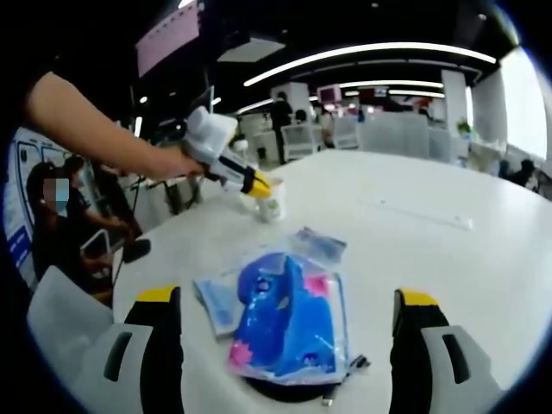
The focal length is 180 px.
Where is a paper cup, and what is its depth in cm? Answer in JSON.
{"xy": [271, 206], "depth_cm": 37.7}
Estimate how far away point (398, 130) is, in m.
0.92
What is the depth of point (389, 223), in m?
0.32
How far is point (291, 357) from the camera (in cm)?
11.3
